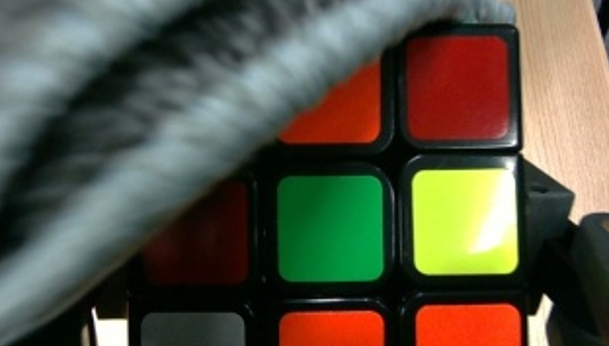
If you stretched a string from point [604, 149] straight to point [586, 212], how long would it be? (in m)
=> 0.032
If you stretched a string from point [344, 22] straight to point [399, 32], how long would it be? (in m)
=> 0.011
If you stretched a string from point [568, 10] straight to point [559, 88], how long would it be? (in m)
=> 0.052
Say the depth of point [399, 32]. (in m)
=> 0.070
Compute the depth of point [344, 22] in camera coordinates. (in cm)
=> 6.4
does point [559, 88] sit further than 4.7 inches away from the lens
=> Yes
